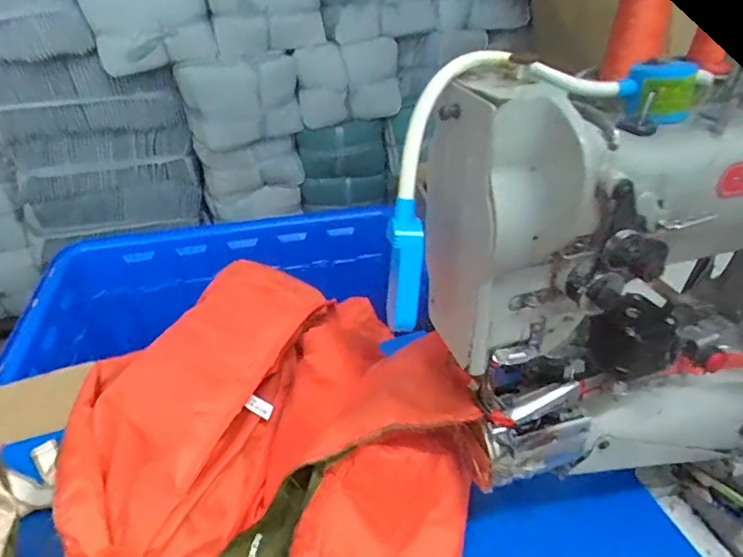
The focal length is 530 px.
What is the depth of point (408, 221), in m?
0.271
